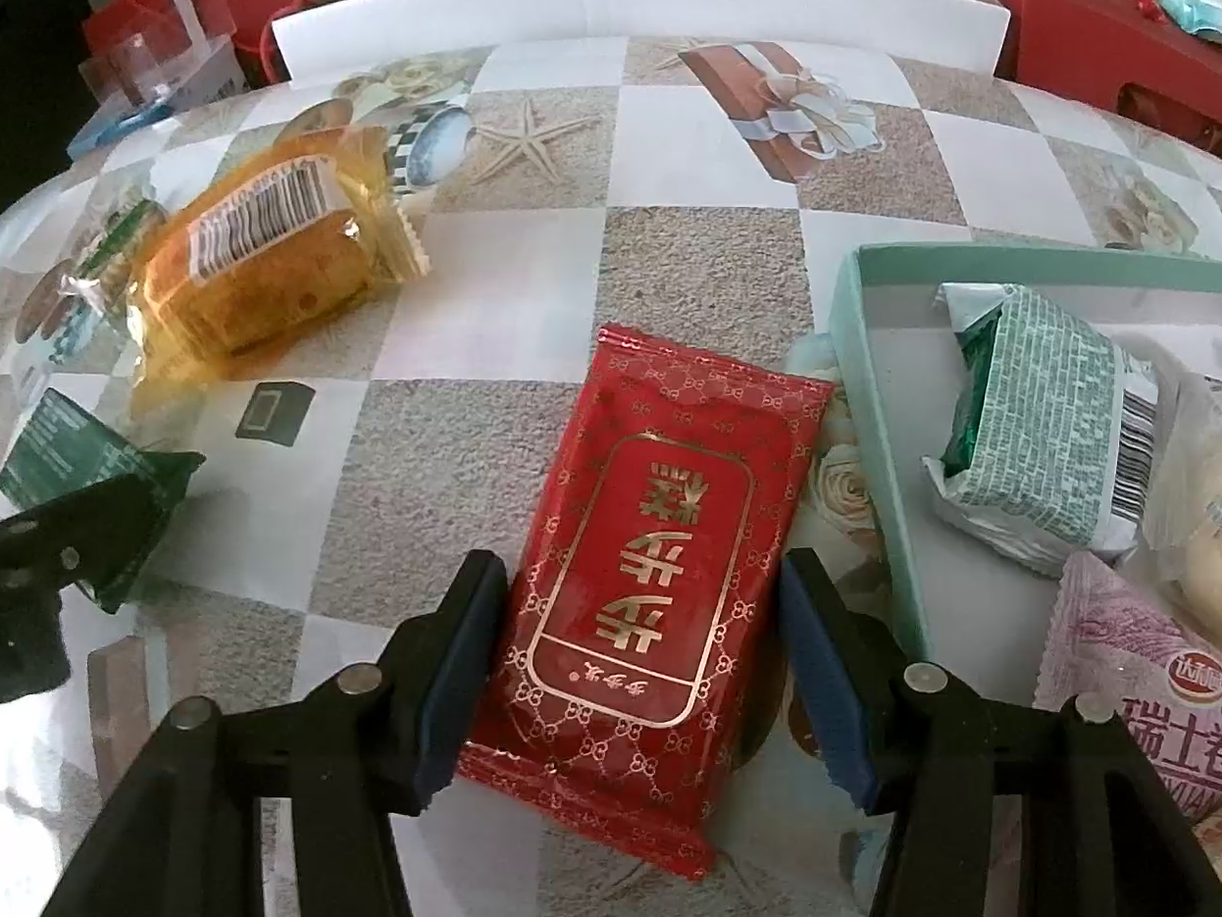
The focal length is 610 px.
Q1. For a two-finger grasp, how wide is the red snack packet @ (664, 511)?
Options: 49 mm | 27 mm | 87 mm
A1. 49 mm

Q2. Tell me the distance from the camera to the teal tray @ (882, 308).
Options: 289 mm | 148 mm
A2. 148 mm

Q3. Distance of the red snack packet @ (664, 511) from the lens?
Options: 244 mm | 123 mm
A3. 123 mm

